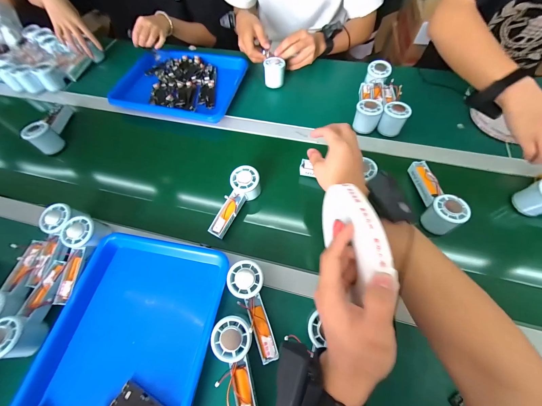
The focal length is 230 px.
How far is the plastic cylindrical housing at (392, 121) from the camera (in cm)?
53.5
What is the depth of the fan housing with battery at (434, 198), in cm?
45.0
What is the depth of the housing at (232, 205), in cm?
46.3
